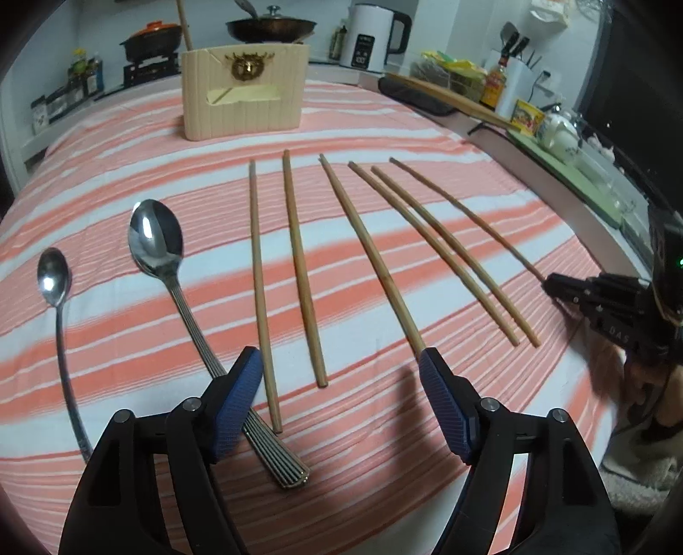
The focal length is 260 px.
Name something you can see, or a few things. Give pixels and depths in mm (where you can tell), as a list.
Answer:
- small spoon [53, 282]
- large spoon [171, 273]: 142 mm
- wooden utensil holder [246, 92]: 243 mm

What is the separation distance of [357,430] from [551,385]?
146mm

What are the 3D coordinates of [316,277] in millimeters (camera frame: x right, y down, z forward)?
(-14, -3, 161)

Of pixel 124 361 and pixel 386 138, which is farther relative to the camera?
pixel 386 138

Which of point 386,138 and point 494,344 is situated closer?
point 494,344

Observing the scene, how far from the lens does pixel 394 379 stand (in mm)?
127

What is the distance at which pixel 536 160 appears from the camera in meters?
0.295

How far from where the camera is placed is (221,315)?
13.4 centimetres

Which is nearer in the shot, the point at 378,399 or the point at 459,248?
the point at 378,399

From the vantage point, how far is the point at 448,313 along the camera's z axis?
0.525ft

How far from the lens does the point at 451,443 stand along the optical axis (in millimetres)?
72

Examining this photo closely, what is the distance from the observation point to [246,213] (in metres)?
0.189

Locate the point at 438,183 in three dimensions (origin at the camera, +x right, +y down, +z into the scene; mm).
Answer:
(117, -116, 278)

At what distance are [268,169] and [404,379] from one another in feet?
0.718

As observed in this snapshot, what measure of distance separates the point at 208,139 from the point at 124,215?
0.160 m

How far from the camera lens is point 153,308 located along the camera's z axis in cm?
12.7

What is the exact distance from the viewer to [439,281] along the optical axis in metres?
0.177

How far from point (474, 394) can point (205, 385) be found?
0.117 metres
